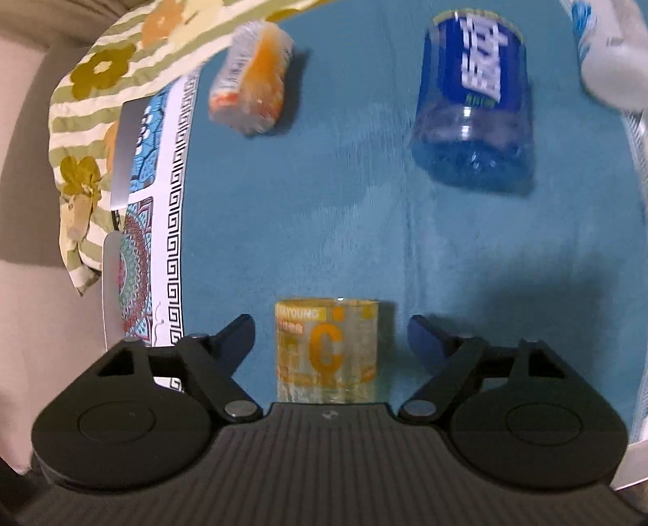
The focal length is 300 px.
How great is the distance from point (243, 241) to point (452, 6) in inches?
10.55

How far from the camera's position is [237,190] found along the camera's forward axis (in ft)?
0.829

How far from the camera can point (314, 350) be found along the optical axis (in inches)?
5.76

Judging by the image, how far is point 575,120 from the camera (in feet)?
0.423

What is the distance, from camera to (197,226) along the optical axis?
0.276m

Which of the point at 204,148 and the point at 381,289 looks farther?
the point at 204,148

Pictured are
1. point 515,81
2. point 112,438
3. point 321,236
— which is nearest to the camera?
point 112,438

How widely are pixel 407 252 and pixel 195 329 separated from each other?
0.210 m

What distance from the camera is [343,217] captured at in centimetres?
20.5

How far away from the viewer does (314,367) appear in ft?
0.480

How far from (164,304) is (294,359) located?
22.0 centimetres

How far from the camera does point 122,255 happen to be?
33.2cm

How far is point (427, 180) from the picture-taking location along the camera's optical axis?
0.179m

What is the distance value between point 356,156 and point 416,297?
0.340 feet

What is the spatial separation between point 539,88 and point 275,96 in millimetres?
194

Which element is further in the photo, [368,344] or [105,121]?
[105,121]

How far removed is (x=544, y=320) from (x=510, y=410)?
12.8 centimetres

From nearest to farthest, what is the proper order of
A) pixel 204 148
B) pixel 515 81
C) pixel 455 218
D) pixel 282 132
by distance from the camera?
1. pixel 515 81
2. pixel 455 218
3. pixel 282 132
4. pixel 204 148

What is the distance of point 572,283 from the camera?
135 millimetres

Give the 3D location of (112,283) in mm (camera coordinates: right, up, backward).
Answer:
(-270, -30, -321)

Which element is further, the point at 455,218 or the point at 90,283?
the point at 90,283

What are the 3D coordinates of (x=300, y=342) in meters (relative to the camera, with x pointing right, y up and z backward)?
(-0.012, -0.039, -0.148)

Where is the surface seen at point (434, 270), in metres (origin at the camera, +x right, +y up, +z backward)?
(0.067, -0.005, -0.176)
